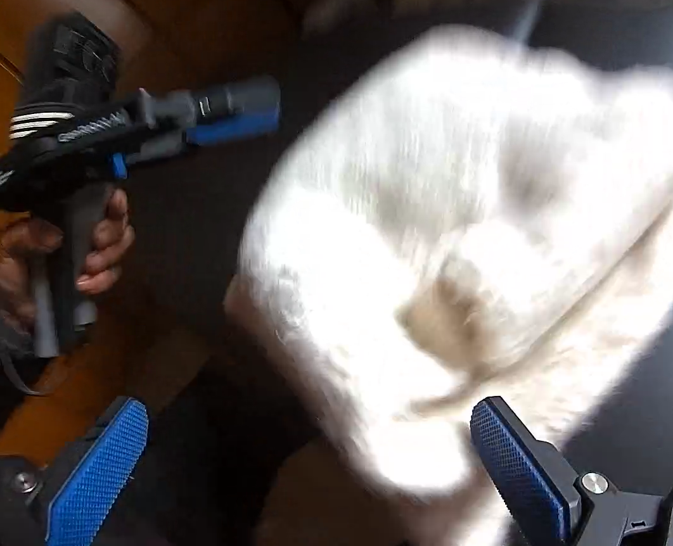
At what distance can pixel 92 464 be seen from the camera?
0.071 metres

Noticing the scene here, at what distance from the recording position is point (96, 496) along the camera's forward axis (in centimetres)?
7.0

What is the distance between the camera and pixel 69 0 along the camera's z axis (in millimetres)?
692

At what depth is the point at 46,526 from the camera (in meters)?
0.047

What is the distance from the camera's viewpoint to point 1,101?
685 millimetres

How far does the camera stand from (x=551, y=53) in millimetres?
308

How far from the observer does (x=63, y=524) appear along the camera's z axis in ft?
0.172

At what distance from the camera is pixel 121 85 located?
35.92 inches

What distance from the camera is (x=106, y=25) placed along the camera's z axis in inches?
31.70
